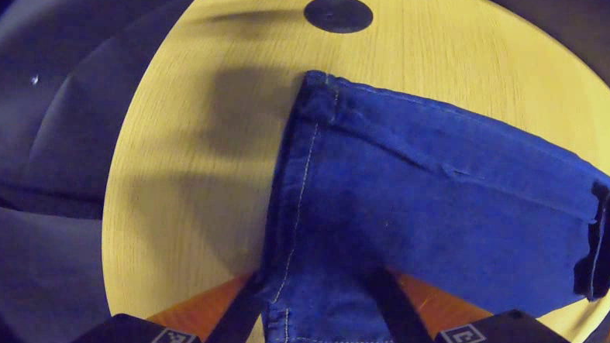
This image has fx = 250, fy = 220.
Length of the straight line joining the cuffs seen at (299,200) and pixel (399,53)? Give it in cm. Digits only. Answer: 14.6
Camera-to-cuffs seen at (299,200) range? Give it in cm. Digits only. Answer: 15.0
Find the distance between the black round cap seen at (338,15) and the camera. Give it in cm. Digits only. Answer: 16.6
How far would I have to move to get from the black round cap seen at (338,15) to pixel (383,39) in a straight line? Give it in cm. Digits only. Answer: 4.5
Say how far pixel (209,206) is from the wooden table seen at (191,145). Give it in cm. Digits only. Answer: 4.9
Pixel (298,126) is how far from pixel (298,256)? Give it in cm. Digits only. Answer: 9.3
How far are pixel (159,255) and pixel (374,159) from each other? Give it in cm. Digits only. Answer: 17.1
